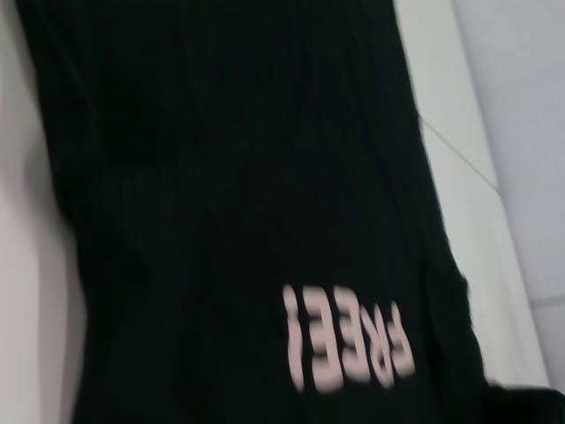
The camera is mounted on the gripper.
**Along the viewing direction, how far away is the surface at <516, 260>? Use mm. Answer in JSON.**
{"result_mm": 902}

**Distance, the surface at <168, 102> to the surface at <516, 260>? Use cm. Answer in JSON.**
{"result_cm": 78.8}

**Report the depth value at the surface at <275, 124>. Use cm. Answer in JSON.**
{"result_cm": 35.8}

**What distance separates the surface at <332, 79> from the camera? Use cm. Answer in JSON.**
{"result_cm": 46.1}

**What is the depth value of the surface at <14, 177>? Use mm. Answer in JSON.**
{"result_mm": 196}

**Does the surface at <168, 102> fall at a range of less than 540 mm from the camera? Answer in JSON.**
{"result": true}

